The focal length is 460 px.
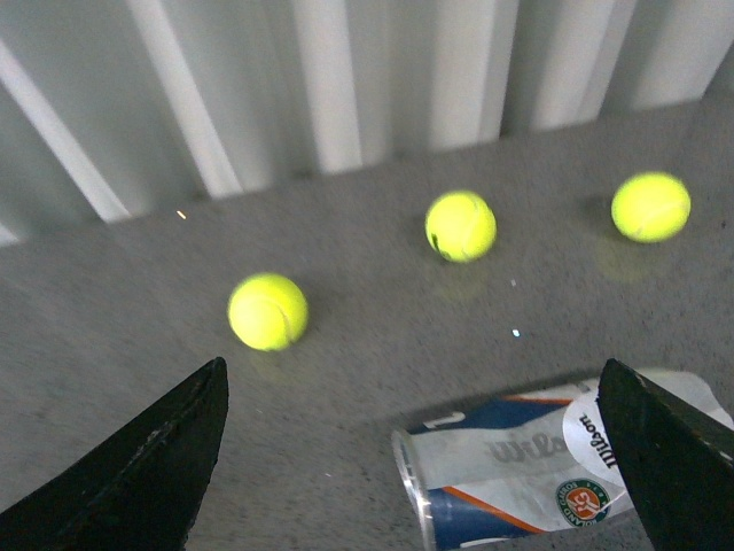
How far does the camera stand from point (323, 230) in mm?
541

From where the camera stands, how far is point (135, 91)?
0.476 m

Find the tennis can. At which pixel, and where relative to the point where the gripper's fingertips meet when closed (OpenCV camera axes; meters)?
(539, 471), offset (0.099, 0.096, 0.181)

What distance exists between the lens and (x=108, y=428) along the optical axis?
15.27 inches

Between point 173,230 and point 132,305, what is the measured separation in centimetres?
12.1

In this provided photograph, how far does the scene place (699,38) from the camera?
0.595 m

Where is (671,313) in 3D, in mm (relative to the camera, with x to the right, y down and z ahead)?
(283, 29, 421)

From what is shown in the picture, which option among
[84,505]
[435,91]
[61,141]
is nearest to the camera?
[84,505]

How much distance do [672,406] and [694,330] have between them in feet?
1.328

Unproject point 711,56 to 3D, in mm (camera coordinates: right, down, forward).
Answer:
(469, -306, 617)

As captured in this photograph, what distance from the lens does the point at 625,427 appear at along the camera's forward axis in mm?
90

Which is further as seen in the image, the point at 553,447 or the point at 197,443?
the point at 553,447

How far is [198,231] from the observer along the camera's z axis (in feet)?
1.831

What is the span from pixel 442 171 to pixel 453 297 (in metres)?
0.217

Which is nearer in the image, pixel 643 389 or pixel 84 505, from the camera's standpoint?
pixel 84 505

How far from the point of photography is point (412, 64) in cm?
52.4

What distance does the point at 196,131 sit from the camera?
0.513 metres

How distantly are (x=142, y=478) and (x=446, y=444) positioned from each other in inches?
10.26
